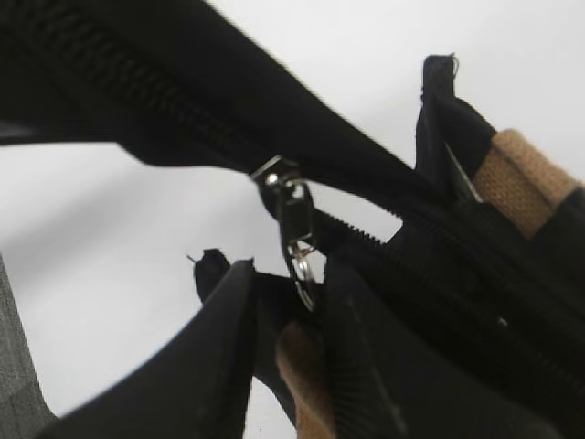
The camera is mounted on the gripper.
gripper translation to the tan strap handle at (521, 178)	0.071 metres to the right, 0.023 metres up, 0.026 metres forward.
